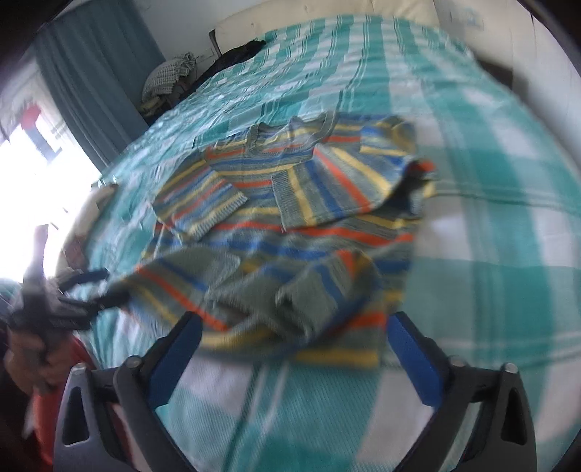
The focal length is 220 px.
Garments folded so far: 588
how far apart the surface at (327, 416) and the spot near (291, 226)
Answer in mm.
172 millimeters or so.
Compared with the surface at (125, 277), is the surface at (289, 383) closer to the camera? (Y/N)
Y
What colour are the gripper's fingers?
Black.
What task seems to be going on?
Folding a garment.
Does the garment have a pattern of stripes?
Yes, the garment is striped.
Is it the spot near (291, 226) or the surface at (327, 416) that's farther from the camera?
I'd go with the spot near (291, 226).
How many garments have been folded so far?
588 garments.
